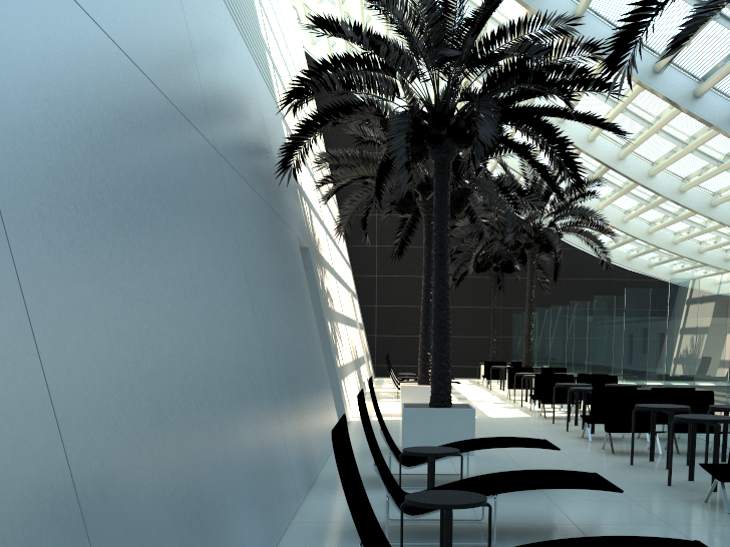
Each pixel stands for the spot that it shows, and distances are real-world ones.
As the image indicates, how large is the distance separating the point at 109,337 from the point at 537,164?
1049 cm

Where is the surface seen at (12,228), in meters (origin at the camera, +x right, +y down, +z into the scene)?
(-1.21, -0.14, 3.19)

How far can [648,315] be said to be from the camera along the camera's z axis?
17.3m

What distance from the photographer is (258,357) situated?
7711 mm

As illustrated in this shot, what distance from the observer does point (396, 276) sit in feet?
122

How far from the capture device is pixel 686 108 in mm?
18413

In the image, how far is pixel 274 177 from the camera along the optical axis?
13.0 meters

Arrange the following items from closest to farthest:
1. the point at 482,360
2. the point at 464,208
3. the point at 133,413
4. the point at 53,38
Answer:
the point at 133,413 → the point at 53,38 → the point at 464,208 → the point at 482,360

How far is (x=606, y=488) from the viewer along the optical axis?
6.42 meters

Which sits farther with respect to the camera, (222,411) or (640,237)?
(640,237)

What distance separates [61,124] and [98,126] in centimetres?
58

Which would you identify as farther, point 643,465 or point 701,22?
point 643,465

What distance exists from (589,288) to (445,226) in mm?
25730

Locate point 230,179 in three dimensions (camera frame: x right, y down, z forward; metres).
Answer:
(-1.25, -0.84, 8.64)

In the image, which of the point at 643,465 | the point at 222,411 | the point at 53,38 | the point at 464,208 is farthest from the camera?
the point at 464,208

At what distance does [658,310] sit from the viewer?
55.0ft

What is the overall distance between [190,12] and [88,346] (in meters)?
5.73

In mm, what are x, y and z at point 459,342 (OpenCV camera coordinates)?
(3970, 2830, 36867)

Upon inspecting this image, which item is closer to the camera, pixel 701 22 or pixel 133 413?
pixel 133 413

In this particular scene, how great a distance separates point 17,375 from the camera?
9.43 ft

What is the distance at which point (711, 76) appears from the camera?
17448mm

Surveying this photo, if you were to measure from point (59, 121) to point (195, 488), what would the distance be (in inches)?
73.6

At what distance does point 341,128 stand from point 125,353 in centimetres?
3418
